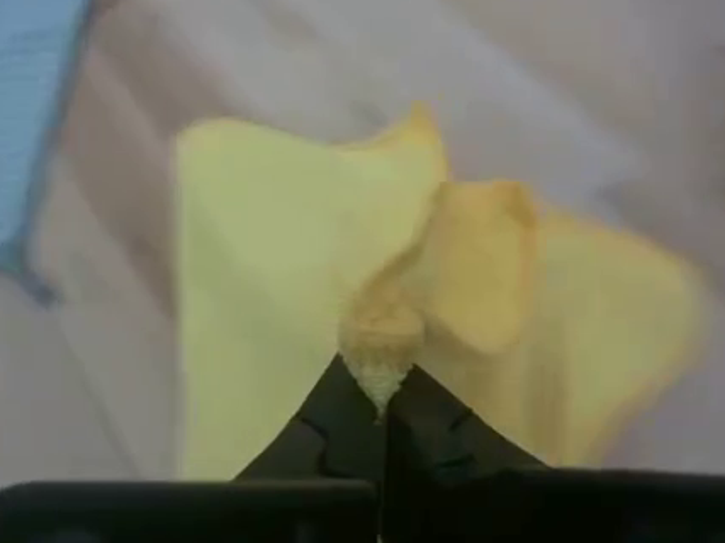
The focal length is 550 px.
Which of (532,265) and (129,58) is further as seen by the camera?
(129,58)

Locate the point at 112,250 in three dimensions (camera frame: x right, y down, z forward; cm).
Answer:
(-11.1, -0.9, 23.4)

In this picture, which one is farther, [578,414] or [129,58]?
[129,58]

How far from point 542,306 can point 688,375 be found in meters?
0.050

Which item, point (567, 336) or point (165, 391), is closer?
point (567, 336)

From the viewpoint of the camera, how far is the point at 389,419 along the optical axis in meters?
0.078

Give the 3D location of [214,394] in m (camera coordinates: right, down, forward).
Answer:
(-0.054, 0.045, 0.196)

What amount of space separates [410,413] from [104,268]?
0.199m

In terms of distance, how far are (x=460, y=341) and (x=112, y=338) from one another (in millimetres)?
147

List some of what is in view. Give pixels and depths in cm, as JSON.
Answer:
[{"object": "yellow towel", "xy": [374, 369], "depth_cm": 9.3}]

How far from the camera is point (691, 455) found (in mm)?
178

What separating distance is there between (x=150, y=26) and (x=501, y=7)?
0.165 metres

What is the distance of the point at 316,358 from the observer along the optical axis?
180 mm

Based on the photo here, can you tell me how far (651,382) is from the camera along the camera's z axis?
18.3 cm

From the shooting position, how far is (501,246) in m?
0.178

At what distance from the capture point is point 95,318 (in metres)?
0.227

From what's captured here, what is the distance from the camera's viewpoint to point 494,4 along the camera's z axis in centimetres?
23.0

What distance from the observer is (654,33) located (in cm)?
21.4
